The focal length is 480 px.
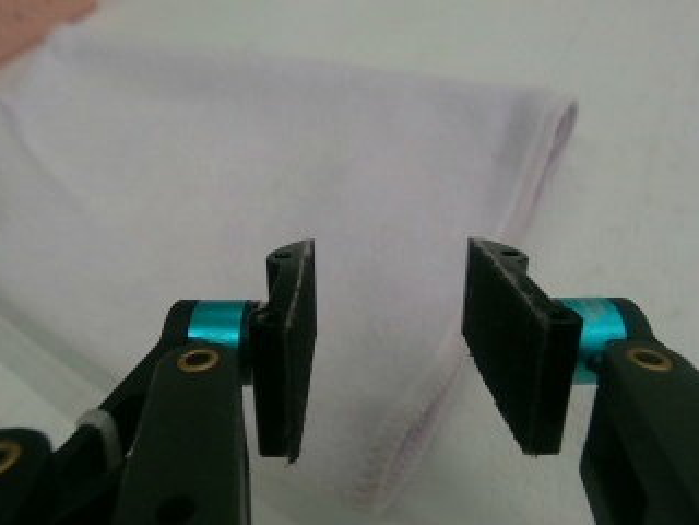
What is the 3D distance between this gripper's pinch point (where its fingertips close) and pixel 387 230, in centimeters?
8.7

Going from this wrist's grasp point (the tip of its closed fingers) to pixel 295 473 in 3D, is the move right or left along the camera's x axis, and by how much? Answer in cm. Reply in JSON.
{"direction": "left", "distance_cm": 2.3}

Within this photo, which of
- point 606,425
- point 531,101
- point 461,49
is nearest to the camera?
point 606,425

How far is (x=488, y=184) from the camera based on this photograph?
202 millimetres

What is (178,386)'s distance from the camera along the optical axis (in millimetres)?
64

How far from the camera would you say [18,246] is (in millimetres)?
240

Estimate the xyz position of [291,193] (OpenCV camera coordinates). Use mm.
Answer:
(-27, -32, 223)

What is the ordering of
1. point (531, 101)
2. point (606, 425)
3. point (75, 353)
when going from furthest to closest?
point (531, 101) > point (75, 353) > point (606, 425)

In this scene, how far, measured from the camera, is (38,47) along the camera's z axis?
416mm

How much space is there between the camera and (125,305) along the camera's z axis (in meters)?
0.199

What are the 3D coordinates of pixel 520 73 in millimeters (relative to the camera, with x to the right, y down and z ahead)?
(89, -98, 246)

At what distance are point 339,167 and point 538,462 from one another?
150 mm

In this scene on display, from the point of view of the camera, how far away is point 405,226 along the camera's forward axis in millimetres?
196

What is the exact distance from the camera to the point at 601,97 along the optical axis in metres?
0.222

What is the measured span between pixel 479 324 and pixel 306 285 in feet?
0.114

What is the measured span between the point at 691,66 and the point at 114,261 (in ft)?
0.935

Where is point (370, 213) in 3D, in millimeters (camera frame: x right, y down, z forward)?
(9, -21, 205)

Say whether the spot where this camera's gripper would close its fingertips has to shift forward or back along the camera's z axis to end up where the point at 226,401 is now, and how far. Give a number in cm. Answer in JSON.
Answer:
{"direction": "back", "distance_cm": 5.2}

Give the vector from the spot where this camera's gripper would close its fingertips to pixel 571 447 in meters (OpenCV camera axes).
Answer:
(0.053, 0.044, 0.016)

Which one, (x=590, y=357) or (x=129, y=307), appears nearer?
(x=590, y=357)

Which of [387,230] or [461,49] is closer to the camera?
[387,230]

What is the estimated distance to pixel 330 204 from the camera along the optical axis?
213 mm

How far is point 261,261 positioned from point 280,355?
129mm

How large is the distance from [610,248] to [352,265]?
0.094m

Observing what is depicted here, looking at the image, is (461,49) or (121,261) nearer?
(121,261)

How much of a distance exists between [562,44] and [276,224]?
18.3 centimetres

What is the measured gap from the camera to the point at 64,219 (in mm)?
246
